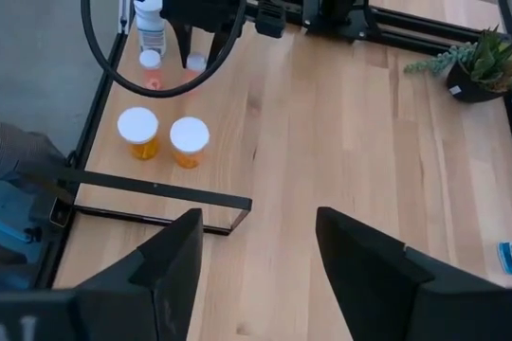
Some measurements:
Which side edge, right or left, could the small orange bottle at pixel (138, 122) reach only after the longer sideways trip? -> Right
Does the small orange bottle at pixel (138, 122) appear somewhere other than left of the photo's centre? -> No
